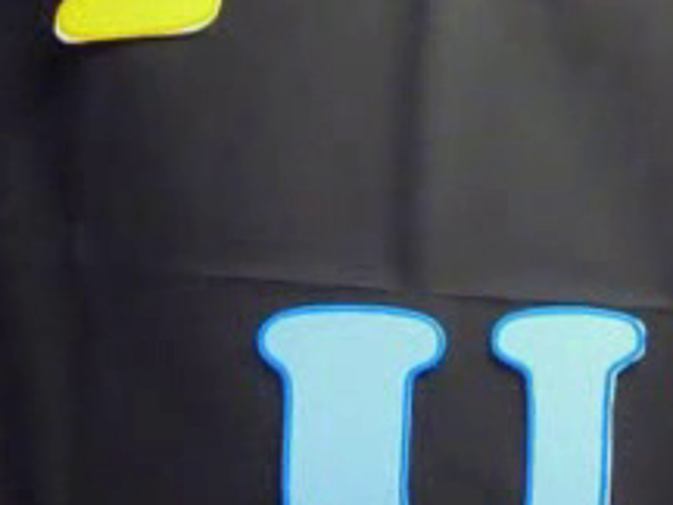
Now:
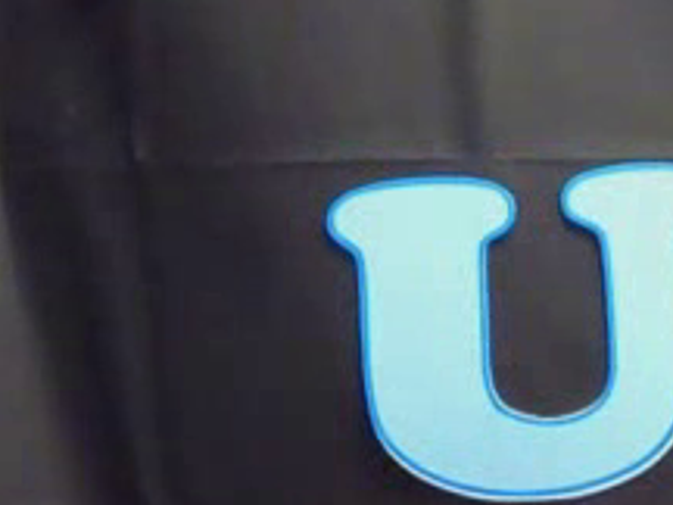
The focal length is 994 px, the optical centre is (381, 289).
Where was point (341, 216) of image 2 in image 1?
[272, 336]
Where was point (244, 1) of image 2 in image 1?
[197, 106]
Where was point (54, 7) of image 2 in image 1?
[9, 92]
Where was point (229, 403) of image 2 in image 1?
[146, 504]
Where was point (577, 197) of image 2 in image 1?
[508, 337]
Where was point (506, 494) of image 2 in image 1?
out of view
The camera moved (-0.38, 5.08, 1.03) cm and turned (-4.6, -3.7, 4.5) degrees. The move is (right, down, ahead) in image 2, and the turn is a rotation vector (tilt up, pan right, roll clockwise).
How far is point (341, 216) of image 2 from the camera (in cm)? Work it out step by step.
In image 1: (272, 336)
Lens distortion: too large to triangulate
Estimated depth ≈ 90.4 cm
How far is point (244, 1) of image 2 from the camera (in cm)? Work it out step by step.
In image 1: (197, 106)
Lens distortion: too large to triangulate
Estimated depth ≈ 93.7 cm
